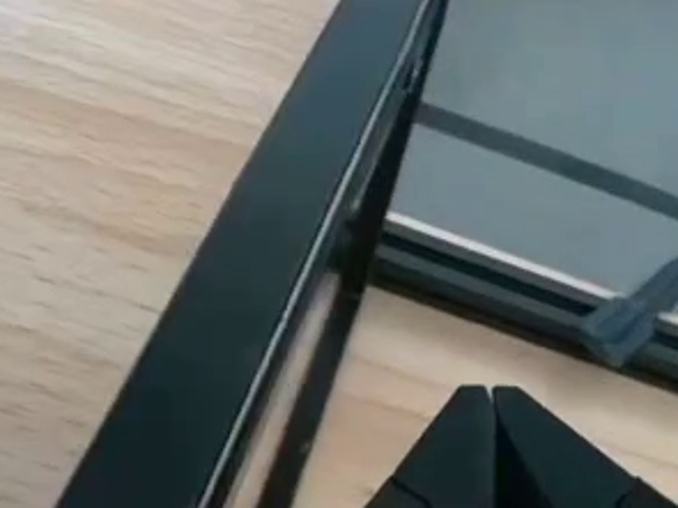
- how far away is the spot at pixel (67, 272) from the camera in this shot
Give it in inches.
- 4.7 in
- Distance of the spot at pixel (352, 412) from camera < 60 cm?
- yes
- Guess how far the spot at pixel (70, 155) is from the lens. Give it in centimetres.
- 13.1 cm
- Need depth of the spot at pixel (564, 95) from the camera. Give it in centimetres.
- 171.6 cm
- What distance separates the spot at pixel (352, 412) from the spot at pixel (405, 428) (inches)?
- 0.8 in
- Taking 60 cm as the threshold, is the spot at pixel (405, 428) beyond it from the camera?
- no
